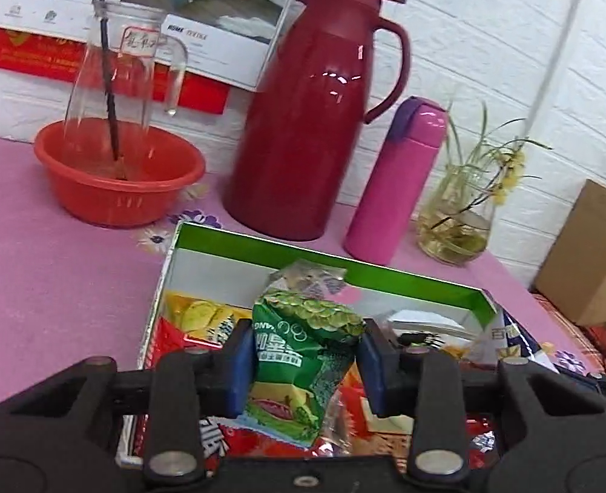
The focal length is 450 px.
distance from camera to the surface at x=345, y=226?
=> about 24.0 inches
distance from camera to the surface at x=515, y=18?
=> about 22.3 inches
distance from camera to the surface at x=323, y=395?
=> about 5.5 inches
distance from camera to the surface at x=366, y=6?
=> about 17.0 inches
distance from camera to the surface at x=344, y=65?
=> about 18.1 inches
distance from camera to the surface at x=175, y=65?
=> about 17.6 inches
